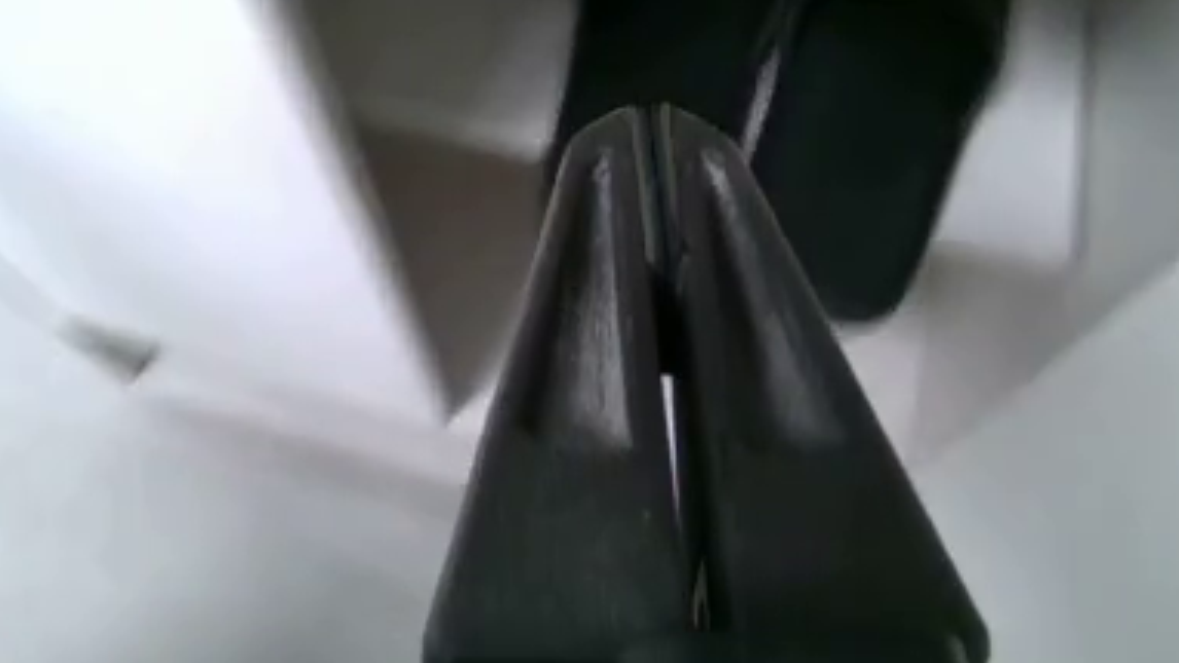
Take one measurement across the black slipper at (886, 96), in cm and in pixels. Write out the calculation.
Actual span ≈ 8.7 cm
Endpoints: (779, 63), (971, 123)
Span in the image = sqrt((971 - 779)^2 + (123 - 63)^2) = 201 px
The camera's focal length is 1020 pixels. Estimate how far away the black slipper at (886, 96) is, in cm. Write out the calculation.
Distance from the camera = focal length * actual span / span in the image = 1020 * 8.7 / 201 = 44.1 cm
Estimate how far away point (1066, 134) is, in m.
0.452
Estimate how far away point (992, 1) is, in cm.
44.7
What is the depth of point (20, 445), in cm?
79.8
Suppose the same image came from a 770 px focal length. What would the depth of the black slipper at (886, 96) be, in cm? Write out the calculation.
Distance from the camera = focal length * actual span / span in the image = 770 * 8.7 / 201 = 33.3 cm
